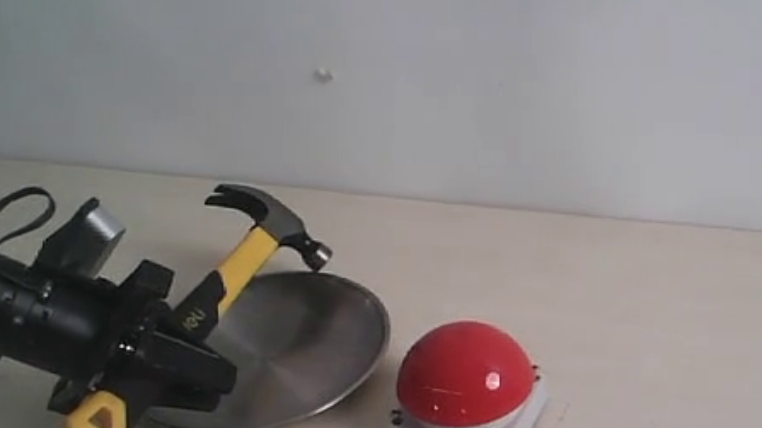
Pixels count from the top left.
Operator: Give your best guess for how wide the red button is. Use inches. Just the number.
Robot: 3.5
